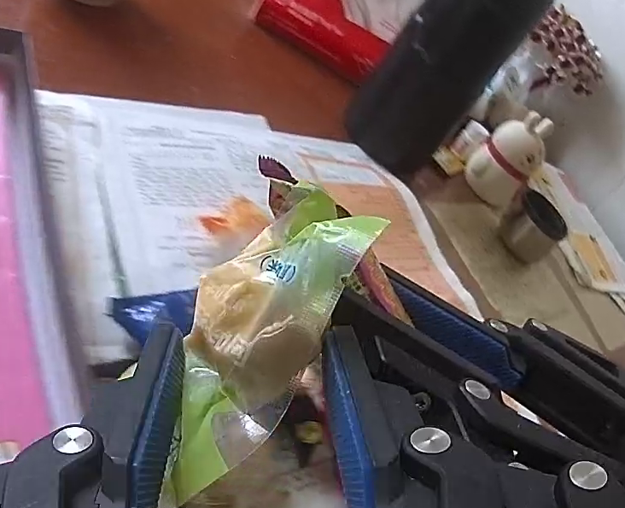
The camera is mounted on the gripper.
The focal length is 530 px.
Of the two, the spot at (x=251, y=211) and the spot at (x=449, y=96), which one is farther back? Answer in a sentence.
I think the spot at (x=449, y=96).
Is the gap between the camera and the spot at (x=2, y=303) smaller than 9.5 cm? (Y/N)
N
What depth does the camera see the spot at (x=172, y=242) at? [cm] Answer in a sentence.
I'd estimate 29.8 cm.
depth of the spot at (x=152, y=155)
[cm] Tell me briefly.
About 33.3 cm from the camera.
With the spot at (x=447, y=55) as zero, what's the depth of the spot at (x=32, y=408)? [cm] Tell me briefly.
-24.0 cm.
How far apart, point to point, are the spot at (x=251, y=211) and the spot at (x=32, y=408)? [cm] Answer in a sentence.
That's roughly 17.4 cm.
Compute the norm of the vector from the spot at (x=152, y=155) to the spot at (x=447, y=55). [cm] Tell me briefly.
Roughly 26.8 cm in a straight line.
